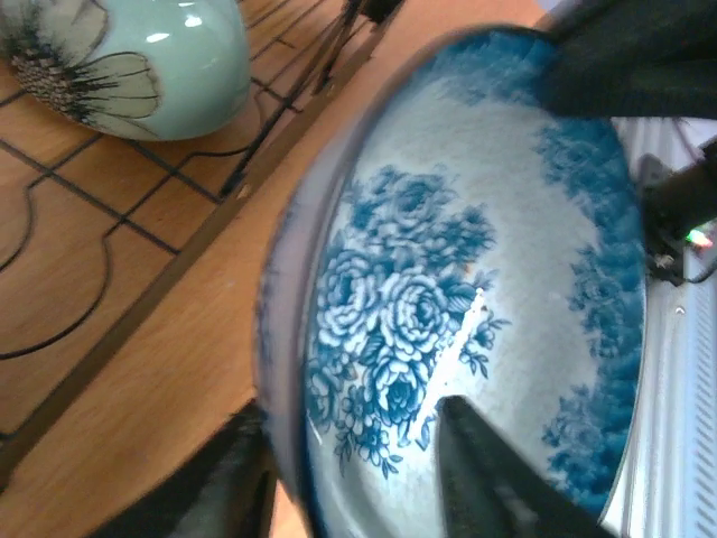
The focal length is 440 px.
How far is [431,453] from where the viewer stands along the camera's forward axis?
0.118 metres

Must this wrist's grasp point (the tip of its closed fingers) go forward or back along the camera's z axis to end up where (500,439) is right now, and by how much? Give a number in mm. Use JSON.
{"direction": "back", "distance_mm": 25}

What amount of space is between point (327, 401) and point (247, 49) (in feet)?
0.673

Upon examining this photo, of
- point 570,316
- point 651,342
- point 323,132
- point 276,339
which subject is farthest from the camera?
point 651,342

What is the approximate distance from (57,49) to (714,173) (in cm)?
53.3

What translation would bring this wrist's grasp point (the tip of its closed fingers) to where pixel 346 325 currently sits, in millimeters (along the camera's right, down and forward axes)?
(-3, -19, 14)

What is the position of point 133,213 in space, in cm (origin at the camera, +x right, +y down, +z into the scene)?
(-10.0, -2.4, 19.7)

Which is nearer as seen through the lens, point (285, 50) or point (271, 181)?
point (271, 181)

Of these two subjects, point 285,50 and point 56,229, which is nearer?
point 56,229

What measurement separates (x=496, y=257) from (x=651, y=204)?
438 mm

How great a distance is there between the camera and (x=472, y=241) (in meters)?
0.128

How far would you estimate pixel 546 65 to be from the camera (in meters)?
0.090

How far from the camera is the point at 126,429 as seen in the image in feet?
0.586

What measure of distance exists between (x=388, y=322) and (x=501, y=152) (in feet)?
0.174

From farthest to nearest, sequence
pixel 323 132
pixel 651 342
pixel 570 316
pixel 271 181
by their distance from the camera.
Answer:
pixel 651 342, pixel 323 132, pixel 271 181, pixel 570 316

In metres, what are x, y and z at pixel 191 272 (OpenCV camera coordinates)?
(-0.083, 0.003, 0.220)

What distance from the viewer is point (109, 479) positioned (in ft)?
0.555

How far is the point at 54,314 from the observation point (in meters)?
0.166

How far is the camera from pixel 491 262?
132 mm

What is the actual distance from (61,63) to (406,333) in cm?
18.3

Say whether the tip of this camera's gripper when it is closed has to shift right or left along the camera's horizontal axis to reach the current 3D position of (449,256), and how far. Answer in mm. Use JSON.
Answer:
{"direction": "right", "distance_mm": 27}

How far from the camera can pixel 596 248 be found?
12.8 centimetres

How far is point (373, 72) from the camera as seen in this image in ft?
1.210

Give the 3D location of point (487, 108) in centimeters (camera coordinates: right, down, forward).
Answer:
(3.0, -3.5, 9.8)

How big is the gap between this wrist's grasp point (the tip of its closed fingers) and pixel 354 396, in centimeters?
1.3

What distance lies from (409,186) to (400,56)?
0.337 meters

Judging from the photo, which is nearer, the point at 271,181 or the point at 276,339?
the point at 276,339
